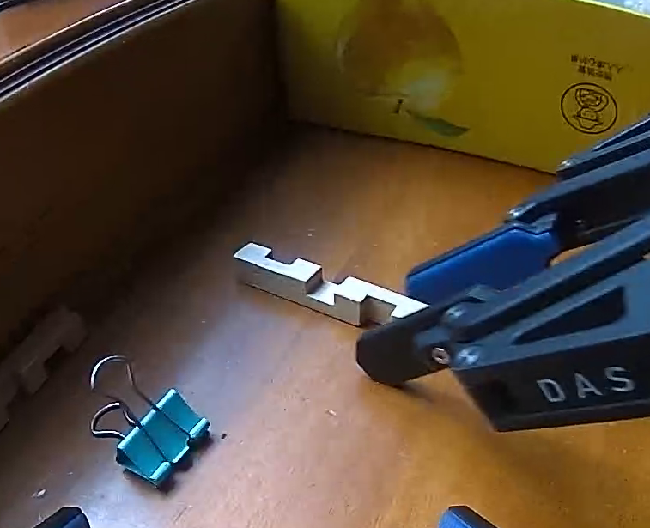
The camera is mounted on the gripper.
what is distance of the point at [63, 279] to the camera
22.0 cm
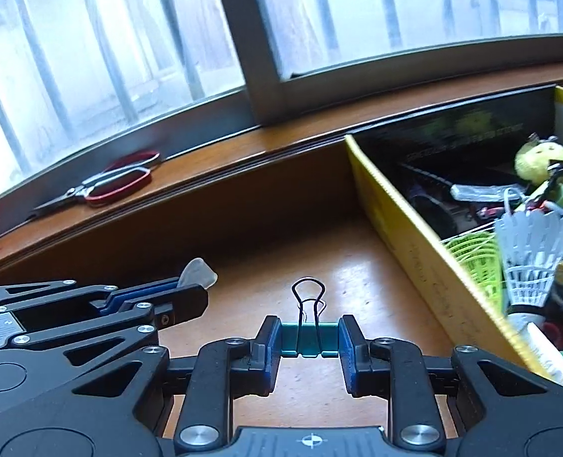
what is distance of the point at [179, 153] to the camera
46.8 cm
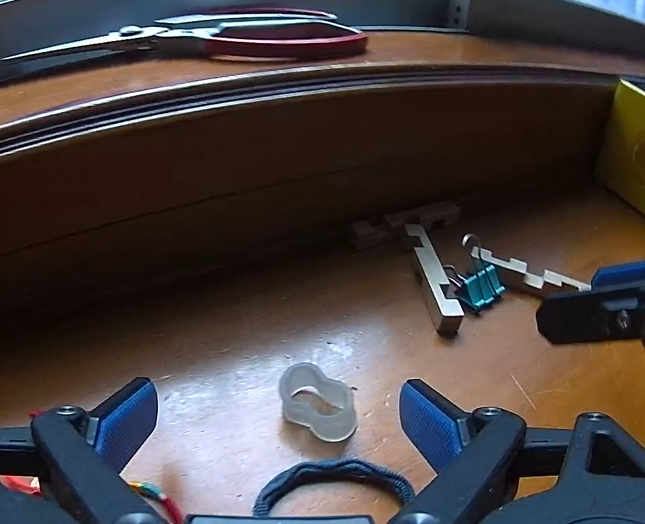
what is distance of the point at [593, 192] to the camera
35.5 cm
